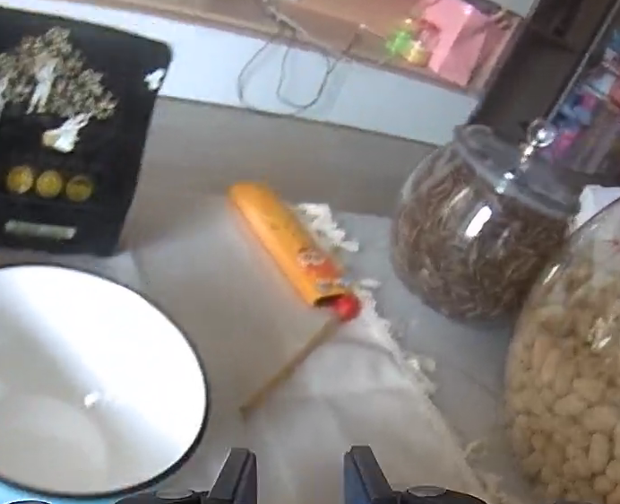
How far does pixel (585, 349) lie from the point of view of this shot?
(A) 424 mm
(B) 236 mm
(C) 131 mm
(A) 424 mm
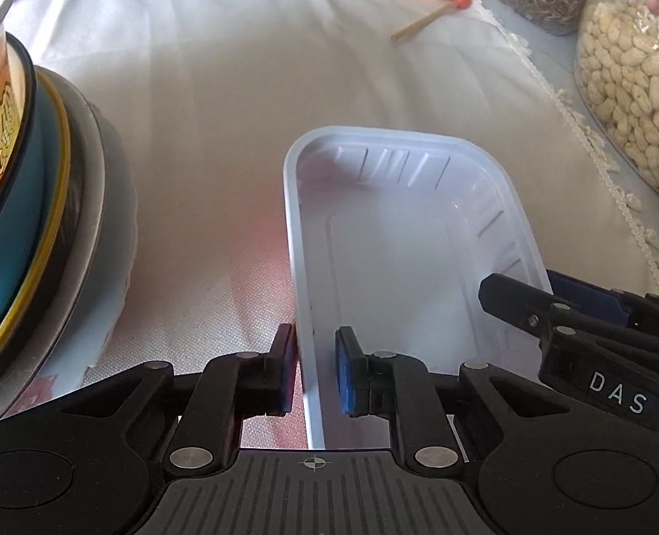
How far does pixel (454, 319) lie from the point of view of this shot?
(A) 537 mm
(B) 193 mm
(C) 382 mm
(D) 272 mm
(B) 193 mm
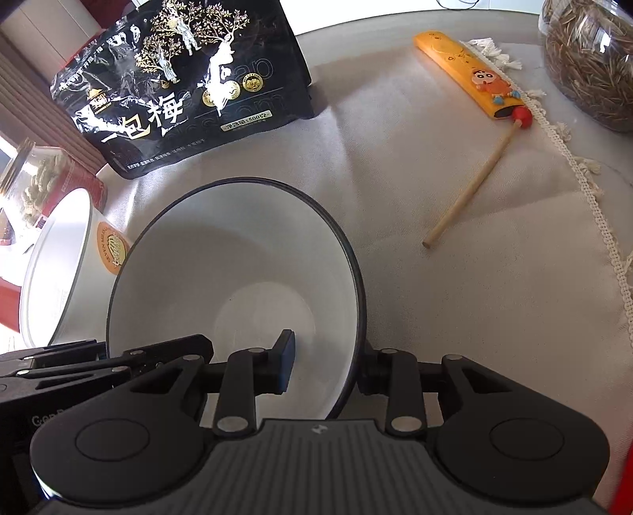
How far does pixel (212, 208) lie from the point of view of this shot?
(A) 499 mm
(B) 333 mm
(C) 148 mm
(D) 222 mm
(C) 148 mm
